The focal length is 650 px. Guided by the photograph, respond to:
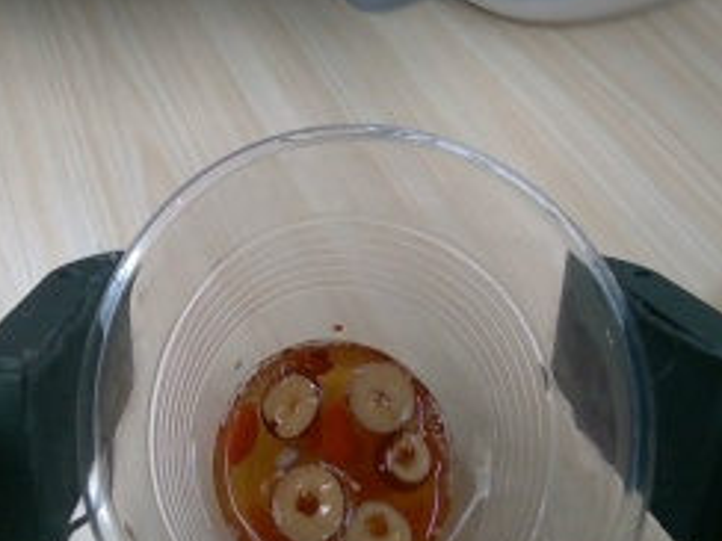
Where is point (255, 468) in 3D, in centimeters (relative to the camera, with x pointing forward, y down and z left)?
(8.8, 2.7, 1.5)

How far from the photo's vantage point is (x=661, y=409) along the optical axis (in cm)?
8.1

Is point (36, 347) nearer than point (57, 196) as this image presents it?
Yes

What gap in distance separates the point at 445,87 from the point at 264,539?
179 mm

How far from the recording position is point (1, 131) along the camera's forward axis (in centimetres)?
20.4

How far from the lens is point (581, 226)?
0.204m

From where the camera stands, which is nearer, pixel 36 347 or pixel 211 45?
pixel 36 347

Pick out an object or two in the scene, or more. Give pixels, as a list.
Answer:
- clear plastic cup (356, 249)

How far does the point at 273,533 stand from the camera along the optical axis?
3.37 inches

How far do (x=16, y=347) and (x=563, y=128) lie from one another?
0.196 meters

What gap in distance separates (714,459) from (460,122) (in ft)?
0.534

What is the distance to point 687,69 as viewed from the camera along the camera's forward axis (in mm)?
239

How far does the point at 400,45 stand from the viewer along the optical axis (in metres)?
0.235

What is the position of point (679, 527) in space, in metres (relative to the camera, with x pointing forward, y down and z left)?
(0.078, 0.029, -0.036)

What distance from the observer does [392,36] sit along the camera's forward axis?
0.237 meters

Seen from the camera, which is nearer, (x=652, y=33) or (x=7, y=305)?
(x=7, y=305)

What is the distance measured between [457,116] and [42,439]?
184 mm

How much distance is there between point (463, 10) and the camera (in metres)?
0.246
